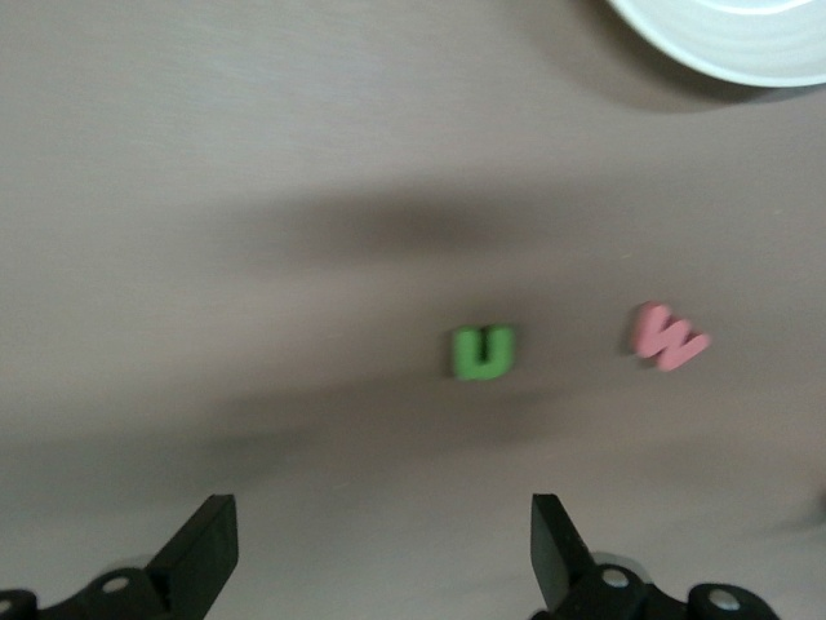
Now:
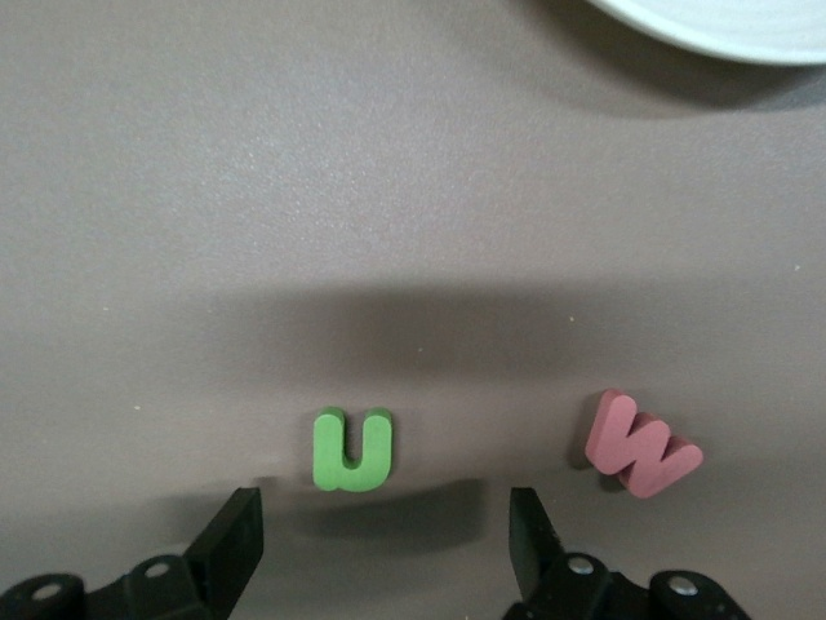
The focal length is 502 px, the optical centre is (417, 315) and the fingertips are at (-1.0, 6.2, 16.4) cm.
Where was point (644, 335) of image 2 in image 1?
[674, 263]
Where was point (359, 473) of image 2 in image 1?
[487, 368]
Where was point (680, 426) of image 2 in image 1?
[696, 322]
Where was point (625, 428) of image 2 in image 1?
[659, 327]
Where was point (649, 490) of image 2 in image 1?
[673, 365]
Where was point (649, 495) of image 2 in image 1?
[673, 368]
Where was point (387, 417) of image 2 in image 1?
[511, 330]
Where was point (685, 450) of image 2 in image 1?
[700, 336]
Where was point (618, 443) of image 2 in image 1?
[654, 337]
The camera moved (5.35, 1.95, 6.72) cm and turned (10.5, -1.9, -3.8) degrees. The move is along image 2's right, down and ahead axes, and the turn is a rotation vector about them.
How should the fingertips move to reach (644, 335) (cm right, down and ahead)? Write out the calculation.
In image 1: (674, 263)
Lens distortion: small
With the camera's turn undone = (674, 263) rotated by (-10.5, 1.9, 3.8) degrees = (696, 373)
Parallax in x = 696 - 644 = 52 px
Pixels from centre = 696 - 417 = 279 px
Depth = (focal length · move right - pixels from centre · move ahead) / parallax = (502 · 5.35 - 279 · 6.72) / 52 = (2685.7 - 1874.88) / 52 = 810.82 / 52 = 15.6 cm
Right of the camera = (x - centre x) · depth / focal length = (644 - 417) · 15.6 / 502 = 7.1 cm
Down from the camera = (y - centre y) · depth / focal length = (335 - 315) · 15.6 / 502 = 0.6 cm
Offset = (right, down, depth) - fingertips = (7.1, 0.6, 15.6) - (-1.0, 6.2, 16.4) = (8.1, -5.6, -0.8) cm
Would the fingertips close on that exact spot? no
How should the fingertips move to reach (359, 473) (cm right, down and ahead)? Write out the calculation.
In image 1: (487, 368)
Lens distortion: small
With the camera's turn undone = (487, 368) rotated by (-10.5, 1.9, 3.8) degrees = (500, 470)
Parallax in x = 500 - 359 = 141 px
Pixels from centre = 500 - 417 = 83 px
Depth = (focal length · move right - pixels from centre · move ahead) / parallax = (502 · 5.35 - 83 · 6.72) / 141 = (2685.7 - 557.76) / 141 = 2127.94 / 141 = 15.1 cm
Right of the camera = (x - centre x) · depth / focal length = (359 - 417) · 15.1 / 502 = -1.7 cm
Down from the camera = (y - centre y) · depth / focal length = (473 - 315) · 15.1 / 502 = 4.8 cm
Offset = (right, down, depth) - fingertips = (-1.7, 4.8, 15.1) - (-1.0, 6.2, 16.4) = (-0.7, -1.4, -1.3) cm
Would the fingertips close on that exact spot? maybe
